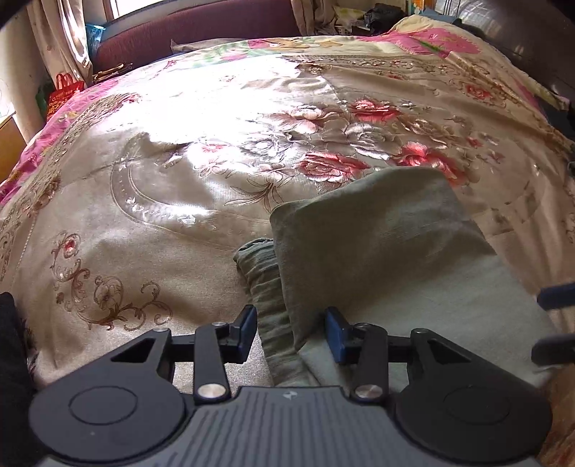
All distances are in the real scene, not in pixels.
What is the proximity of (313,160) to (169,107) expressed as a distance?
1.132 feet

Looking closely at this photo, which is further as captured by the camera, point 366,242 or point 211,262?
point 211,262

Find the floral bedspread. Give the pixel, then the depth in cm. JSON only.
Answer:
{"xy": [179, 179], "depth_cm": 27.7}

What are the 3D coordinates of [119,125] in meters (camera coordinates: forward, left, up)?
(0.386, 0.315, 0.229)

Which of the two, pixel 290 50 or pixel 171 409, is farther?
pixel 290 50

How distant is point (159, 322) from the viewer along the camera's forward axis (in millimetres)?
192

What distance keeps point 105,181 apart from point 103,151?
9.1 cm

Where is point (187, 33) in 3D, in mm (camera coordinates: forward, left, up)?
(1401, 766, 1609)

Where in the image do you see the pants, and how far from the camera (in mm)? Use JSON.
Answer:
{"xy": [377, 251], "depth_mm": 176}

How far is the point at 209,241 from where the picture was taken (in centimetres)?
22.7

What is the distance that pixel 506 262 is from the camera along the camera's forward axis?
0.201m

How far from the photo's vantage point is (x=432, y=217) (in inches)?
7.39

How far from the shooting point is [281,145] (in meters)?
0.319

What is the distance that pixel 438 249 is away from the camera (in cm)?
17.7

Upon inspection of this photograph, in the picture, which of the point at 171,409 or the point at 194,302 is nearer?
the point at 171,409

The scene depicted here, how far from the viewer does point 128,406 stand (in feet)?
0.156

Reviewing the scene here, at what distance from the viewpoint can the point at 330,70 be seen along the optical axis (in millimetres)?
530

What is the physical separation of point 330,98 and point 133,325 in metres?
0.458

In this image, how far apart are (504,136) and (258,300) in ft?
1.824
